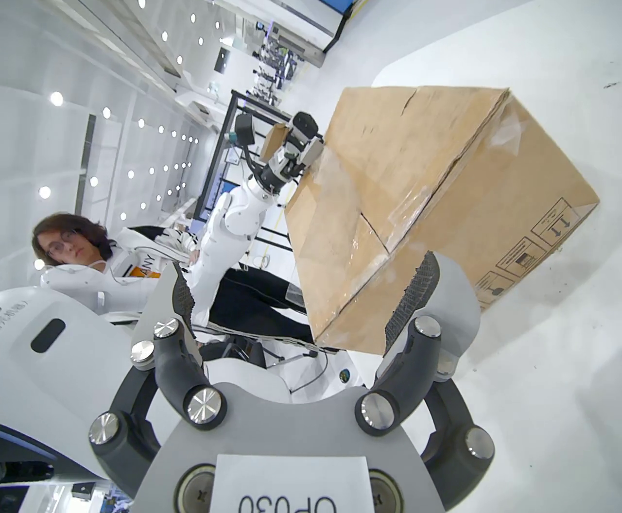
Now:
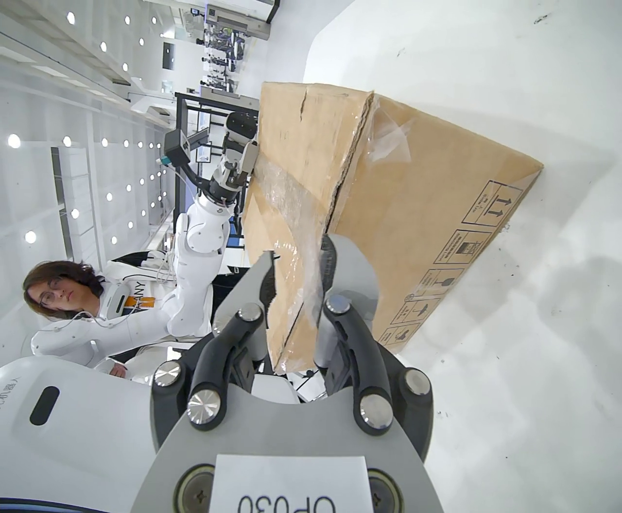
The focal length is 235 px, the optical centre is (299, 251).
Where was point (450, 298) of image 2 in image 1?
[494, 309]
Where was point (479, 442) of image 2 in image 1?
[504, 451]
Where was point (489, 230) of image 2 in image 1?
[545, 248]
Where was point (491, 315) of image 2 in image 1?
[534, 328]
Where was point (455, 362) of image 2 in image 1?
[489, 371]
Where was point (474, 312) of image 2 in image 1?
[516, 324]
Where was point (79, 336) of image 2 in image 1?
[91, 284]
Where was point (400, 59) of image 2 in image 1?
hidden
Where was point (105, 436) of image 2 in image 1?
[101, 388]
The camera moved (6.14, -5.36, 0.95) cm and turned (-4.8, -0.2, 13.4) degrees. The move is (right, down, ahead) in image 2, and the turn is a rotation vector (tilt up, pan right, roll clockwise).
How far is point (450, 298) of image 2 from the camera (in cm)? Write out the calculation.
Same point in image 1: (494, 309)
Lens distortion: too large to triangulate
Estimated depth ≈ 22.7 cm
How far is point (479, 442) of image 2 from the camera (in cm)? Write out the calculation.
Same point in image 1: (504, 451)
Lens distortion: too large to triangulate
Estimated depth ≈ 19.0 cm
